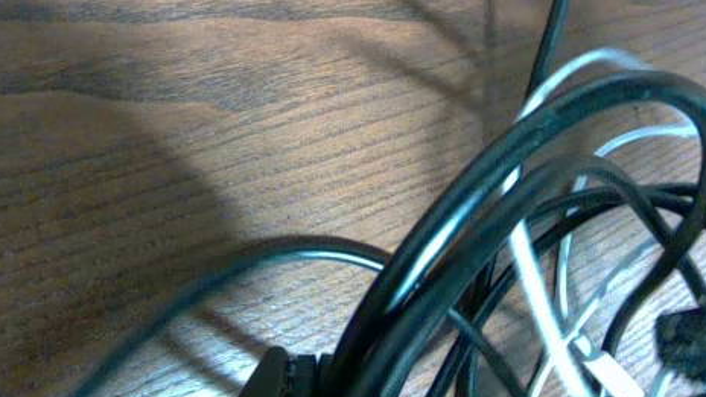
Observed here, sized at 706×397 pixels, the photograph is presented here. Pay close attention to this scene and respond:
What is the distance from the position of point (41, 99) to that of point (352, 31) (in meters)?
0.08

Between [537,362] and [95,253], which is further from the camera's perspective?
[537,362]

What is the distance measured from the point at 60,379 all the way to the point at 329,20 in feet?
0.36

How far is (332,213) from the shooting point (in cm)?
13.3

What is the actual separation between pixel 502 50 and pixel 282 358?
128 mm

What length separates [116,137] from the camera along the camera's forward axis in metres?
0.11

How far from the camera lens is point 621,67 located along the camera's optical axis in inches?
7.90

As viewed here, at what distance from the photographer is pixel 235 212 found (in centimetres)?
11.9

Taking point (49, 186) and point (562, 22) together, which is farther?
point (562, 22)

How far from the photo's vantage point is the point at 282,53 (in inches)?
5.00

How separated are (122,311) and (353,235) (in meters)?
0.06

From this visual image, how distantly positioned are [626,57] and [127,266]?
0.650ft

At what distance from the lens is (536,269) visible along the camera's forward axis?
16.6 cm

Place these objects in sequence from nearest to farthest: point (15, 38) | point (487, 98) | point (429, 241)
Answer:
point (429, 241)
point (15, 38)
point (487, 98)

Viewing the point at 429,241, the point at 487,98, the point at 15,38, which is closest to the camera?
the point at 429,241

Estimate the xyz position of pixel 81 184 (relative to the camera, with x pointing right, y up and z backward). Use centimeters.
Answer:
(-5.9, 0.3, -10.2)

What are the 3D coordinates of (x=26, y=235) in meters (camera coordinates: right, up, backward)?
(-0.067, -0.008, -0.096)

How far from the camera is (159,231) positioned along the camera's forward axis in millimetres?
110

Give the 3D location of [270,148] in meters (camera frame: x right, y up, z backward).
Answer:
(-0.021, 0.013, -0.125)

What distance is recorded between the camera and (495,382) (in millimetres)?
158

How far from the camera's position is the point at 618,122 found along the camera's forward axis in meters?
0.20

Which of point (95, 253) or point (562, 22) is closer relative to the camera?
point (95, 253)

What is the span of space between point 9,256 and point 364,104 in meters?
0.09
